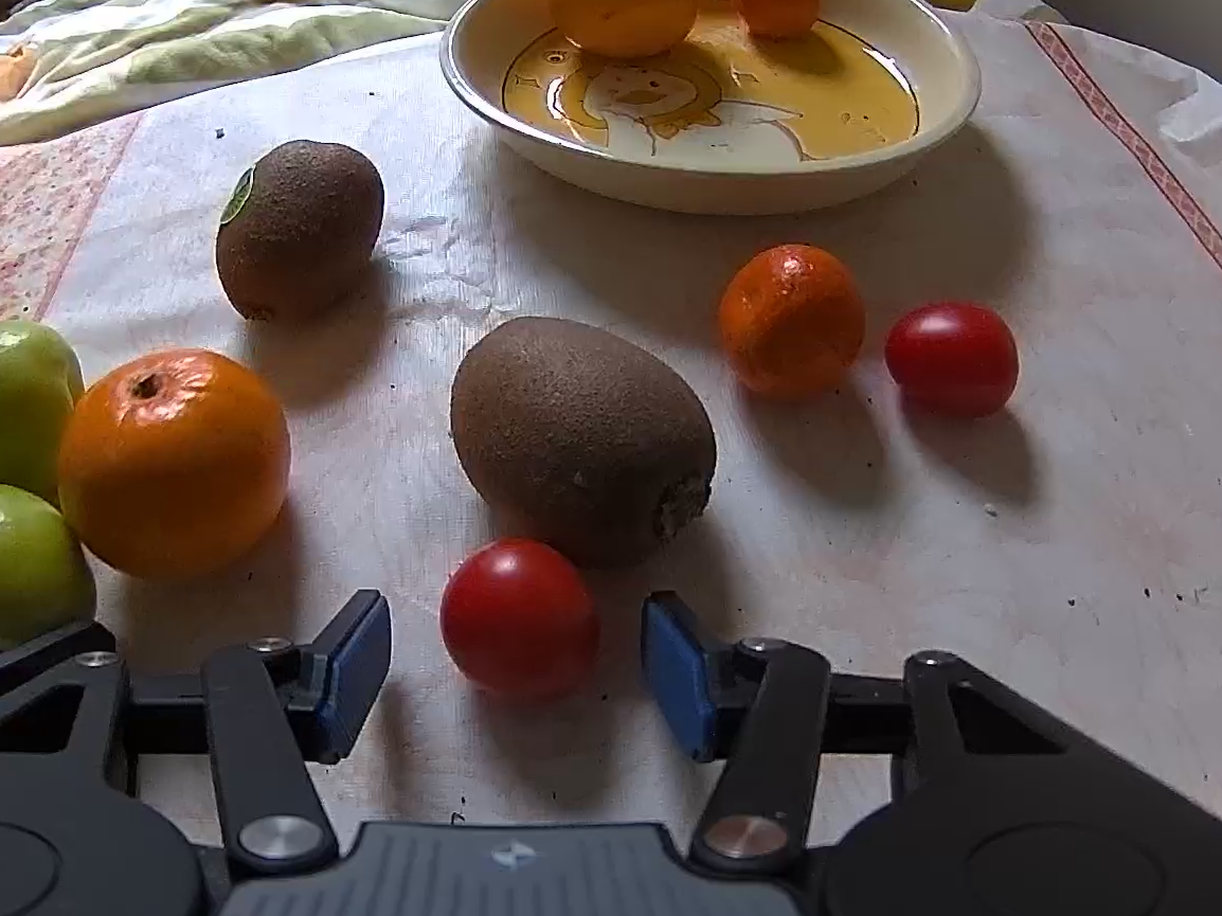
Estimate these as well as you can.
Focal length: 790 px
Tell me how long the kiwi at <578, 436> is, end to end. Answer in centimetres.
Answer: 6.4 centimetres
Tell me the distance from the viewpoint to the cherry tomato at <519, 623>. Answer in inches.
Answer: 5.0 inches
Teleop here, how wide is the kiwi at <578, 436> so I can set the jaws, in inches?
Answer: 1.8 inches
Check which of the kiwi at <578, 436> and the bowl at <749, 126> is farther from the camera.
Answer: the bowl
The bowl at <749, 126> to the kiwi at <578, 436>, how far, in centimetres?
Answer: 16.2 centimetres
